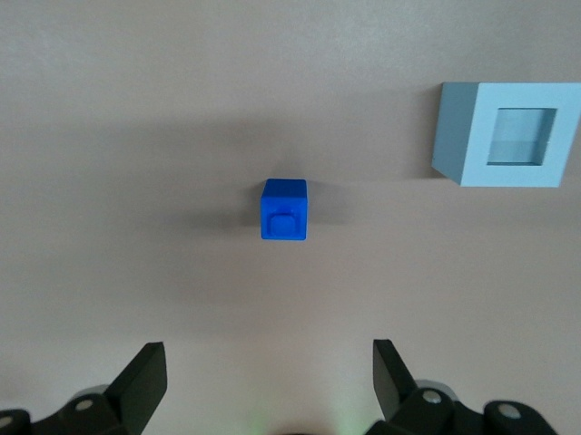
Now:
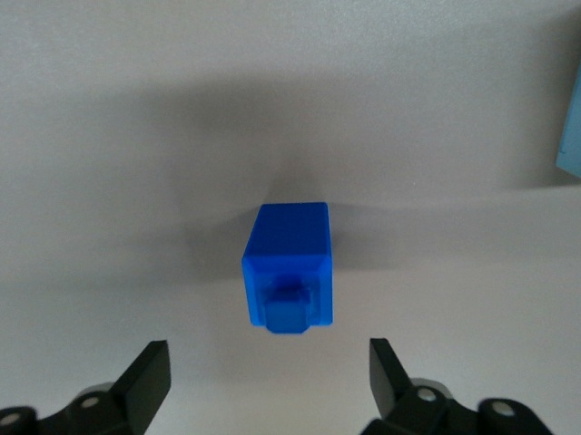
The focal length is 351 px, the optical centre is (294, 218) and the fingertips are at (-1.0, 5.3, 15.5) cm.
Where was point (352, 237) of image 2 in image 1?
[319, 202]
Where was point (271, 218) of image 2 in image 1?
[274, 183]
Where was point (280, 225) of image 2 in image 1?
[280, 185]
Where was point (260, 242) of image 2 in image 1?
[270, 191]
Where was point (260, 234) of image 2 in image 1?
[269, 188]
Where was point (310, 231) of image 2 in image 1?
[296, 190]
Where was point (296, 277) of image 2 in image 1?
[288, 207]
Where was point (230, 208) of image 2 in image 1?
[248, 181]
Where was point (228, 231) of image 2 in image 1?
[246, 196]
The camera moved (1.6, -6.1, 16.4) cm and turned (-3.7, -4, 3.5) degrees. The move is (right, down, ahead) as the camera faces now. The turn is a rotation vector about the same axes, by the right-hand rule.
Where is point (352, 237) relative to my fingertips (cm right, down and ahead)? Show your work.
Same point in image 1: (319, 202)
Lens distortion: small
Without the rotation = (319, 202) rotated by (3.7, 4, -3.5) degrees = (342, 177)
Parallax in y = 177 - 237 = -60 px
Pixels from centre = 177 - 218 = -41 px
Depth = (focal length × move down - pixels from centre × move ahead) / parallax = (351 × (-6.1) - (-41) × 16.4) / (-60) = (-2141.1 - (-672.4)) / (-60) = -1468.7 / (-60) = 24.5 cm
Right of the camera = (x - centre x) × depth / focal length = (352 - 294) × 24.5 / 351 = 4.0 cm
Down from the camera = (y - centre y) × depth / focal length = (237 - 218) × 24.5 / 351 = 1.3 cm
Offset = (right, down, depth) - fingertips = (4.0, 1.3, 24.5) - (-1.0, 5.3, 15.5) = (5.0, -4.0, 9.0) cm
If I closed now, would that point be between the fingertips? no
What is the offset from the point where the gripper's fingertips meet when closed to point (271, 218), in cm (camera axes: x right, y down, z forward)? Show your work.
Same point in image 1: (274, 183)
Lens distortion: small
Without the rotation = (274, 183) rotated by (3.7, 4, -3.5) degrees = (296, 161)
Parallax in y = 161 - 218 = -57 px
Pixels from centre = 161 - 218 = -57 px
Depth = (focal length × move down - pixels from centre × move ahead) / parallax = (351 × (-6.1) - (-57) × 16.4) / (-57) = (-2141.1 - (-934.8)) / (-57) = -1206.3 / (-57) = 21.2 cm
Right of the camera = (x - centre x) × depth / focal length = (271 - 294) × 21.2 / 351 = -1.4 cm
Down from the camera = (y - centre y) × depth / focal length = (218 - 218) × 21.2 / 351 = 0.0 cm
Offset = (right, down, depth) - fingertips = (-1.4, 0.0, 21.2) - (-1.0, 5.3, 15.5) = (-0.4, -5.3, 5.7) cm
If I closed now, would that point be between the fingertips? no
